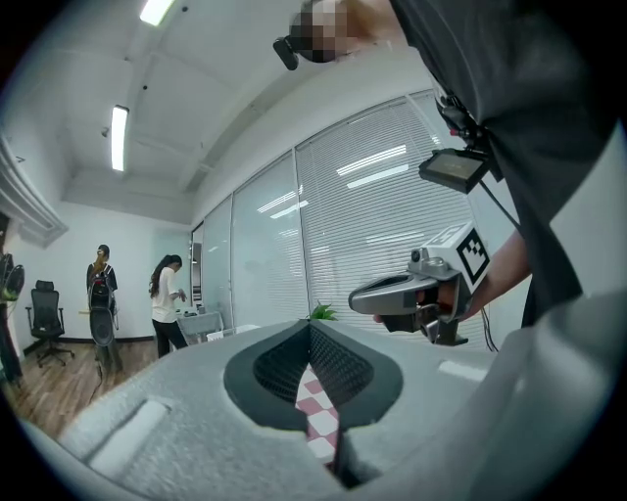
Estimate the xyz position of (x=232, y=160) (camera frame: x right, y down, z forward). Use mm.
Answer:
(-1299, -1435, 2043)

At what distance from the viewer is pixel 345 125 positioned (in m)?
1.04

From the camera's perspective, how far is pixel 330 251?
1002 mm

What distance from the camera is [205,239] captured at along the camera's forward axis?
228.3cm

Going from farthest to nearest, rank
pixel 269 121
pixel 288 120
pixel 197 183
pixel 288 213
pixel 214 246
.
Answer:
pixel 197 183 → pixel 214 246 → pixel 269 121 → pixel 288 120 → pixel 288 213

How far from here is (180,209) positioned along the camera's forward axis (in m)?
2.77

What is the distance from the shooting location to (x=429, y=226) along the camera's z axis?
69.2cm

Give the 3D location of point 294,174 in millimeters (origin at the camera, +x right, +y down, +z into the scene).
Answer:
(-157, -656, 1226)

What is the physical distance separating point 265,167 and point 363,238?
1.34 metres

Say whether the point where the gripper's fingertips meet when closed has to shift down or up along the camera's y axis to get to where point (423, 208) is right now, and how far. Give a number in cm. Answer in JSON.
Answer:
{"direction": "up", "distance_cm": 28.0}

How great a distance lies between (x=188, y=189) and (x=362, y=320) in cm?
450.1

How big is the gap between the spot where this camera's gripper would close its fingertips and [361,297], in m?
0.07

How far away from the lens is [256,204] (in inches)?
60.01

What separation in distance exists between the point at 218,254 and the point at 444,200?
2.44 m

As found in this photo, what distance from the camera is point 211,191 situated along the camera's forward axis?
7.832 ft

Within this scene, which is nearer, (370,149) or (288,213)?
(370,149)

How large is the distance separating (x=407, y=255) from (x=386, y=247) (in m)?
0.13

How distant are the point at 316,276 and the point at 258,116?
2.58m

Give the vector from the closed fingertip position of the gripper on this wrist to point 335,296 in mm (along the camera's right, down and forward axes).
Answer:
(147, 270, 837)

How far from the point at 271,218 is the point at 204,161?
2631 mm

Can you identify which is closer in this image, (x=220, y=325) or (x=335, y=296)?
(x=335, y=296)

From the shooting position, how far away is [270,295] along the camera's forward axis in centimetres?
125.3

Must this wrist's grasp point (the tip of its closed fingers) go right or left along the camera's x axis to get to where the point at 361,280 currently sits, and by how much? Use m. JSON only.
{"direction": "right", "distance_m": 0.292}

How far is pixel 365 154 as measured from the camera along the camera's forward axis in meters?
0.93

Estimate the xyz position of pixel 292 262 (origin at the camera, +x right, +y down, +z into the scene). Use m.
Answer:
(-0.156, 0.114, 1.156)

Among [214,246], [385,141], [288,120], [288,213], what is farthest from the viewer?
[214,246]

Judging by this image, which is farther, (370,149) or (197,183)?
(197,183)
